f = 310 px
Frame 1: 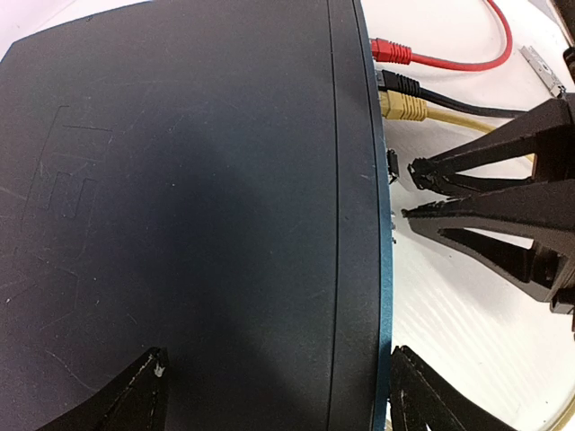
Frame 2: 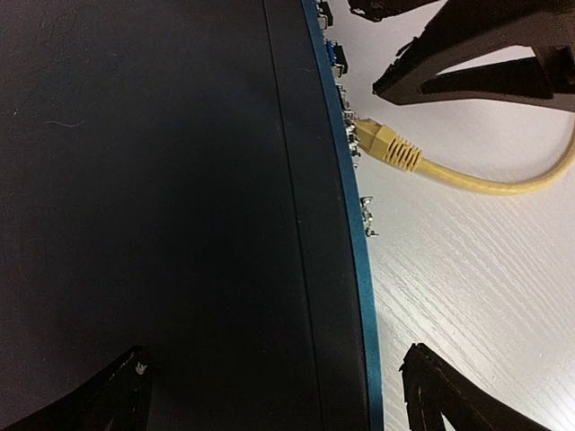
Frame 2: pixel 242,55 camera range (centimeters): 11
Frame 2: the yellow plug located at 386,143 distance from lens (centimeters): 13
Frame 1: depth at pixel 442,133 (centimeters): 17
